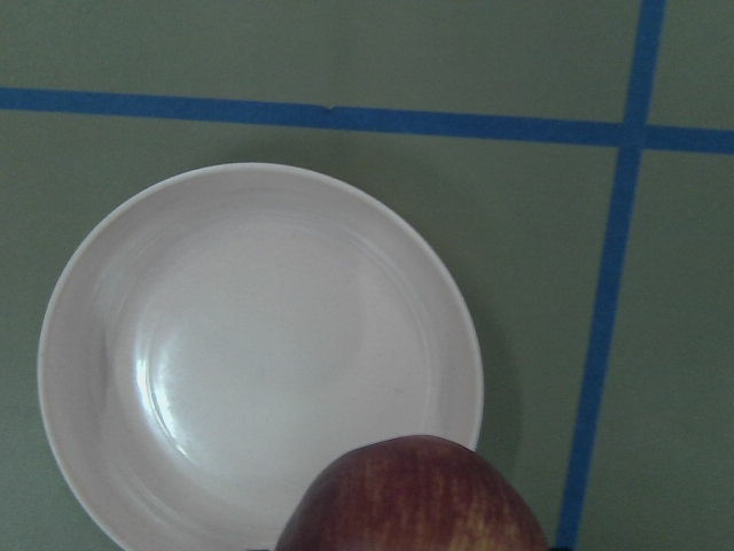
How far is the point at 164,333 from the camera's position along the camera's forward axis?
0.886 feet

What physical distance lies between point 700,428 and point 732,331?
0.165ft

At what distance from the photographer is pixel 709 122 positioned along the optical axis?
0.24 meters

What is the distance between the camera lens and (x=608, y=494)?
0.27m

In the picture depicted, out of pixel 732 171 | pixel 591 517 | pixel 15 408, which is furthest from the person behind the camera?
pixel 15 408

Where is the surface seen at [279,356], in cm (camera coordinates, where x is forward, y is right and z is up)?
(26.6, -4.4, -3.9)

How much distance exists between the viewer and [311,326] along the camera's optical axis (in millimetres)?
262

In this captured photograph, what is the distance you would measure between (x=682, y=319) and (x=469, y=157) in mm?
127

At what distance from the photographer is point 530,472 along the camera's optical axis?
268 millimetres

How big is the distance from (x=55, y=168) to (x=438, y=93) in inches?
7.60

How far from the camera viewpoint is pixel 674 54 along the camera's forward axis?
0.767 feet

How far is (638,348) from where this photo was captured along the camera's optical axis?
0.26 meters

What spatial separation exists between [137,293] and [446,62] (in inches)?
7.31

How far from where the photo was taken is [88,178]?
0.27 metres

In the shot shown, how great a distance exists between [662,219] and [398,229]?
0.399 ft

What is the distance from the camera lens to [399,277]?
0.25 meters

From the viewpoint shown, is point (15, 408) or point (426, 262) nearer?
point (426, 262)

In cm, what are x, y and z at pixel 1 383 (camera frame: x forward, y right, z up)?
(29.1, -20.1, -5.8)

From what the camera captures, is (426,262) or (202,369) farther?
(202,369)

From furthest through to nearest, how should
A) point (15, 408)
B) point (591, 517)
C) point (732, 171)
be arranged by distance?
point (15, 408) > point (591, 517) > point (732, 171)

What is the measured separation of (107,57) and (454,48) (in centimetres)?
16.6

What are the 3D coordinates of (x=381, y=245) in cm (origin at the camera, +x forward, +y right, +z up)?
(24.8, 0.7, 1.5)

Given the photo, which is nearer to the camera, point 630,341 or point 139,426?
point 630,341
